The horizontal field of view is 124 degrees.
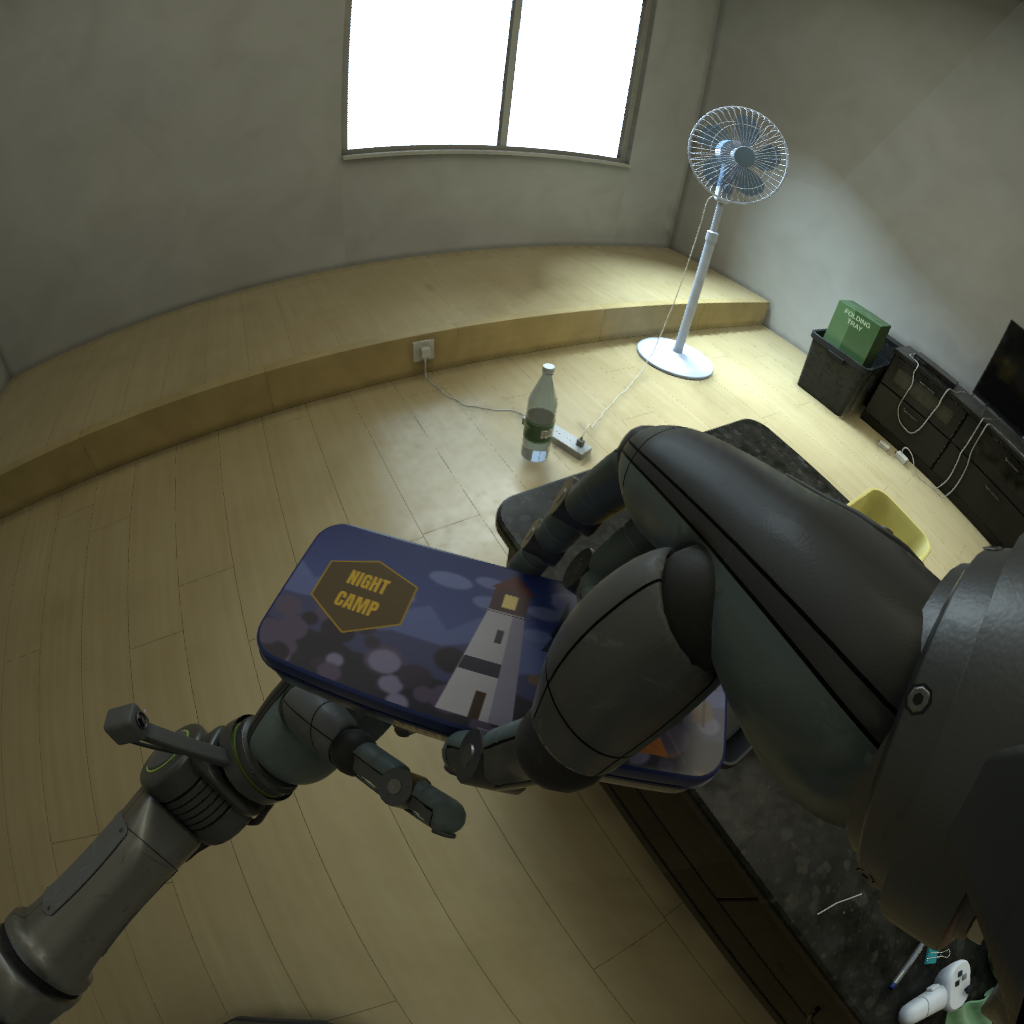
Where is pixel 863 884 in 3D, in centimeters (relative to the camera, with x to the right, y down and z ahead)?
(43.4, 46.0, 33.7)

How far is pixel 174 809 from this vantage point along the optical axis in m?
0.226

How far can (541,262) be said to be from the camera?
2.355 metres

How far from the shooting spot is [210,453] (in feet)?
4.409

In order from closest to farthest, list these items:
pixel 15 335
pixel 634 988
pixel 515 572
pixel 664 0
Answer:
1. pixel 515 572
2. pixel 634 988
3. pixel 15 335
4. pixel 664 0

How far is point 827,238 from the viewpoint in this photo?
1.993 meters

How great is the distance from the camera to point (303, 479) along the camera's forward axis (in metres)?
1.303

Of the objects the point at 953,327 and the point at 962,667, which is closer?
the point at 962,667

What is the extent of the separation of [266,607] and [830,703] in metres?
1.162

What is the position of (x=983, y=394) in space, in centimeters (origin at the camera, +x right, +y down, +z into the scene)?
(225.1, -56.1, 140.5)

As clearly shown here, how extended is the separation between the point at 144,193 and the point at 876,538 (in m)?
2.519

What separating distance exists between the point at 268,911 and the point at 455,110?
10.116 feet

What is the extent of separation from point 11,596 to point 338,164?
2.214 meters

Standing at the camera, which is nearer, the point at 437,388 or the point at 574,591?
the point at 574,591

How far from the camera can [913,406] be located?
1.689 metres

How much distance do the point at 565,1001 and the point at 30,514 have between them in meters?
2.077

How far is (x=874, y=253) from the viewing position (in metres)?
1.780

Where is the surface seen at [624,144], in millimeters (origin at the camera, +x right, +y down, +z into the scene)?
(717, -2342, 2323)

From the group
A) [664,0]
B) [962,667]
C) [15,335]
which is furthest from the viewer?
[664,0]

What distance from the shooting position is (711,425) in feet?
5.601

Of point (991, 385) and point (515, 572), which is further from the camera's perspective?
point (991, 385)

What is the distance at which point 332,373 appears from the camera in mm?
1536

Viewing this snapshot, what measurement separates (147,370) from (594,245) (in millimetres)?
2693
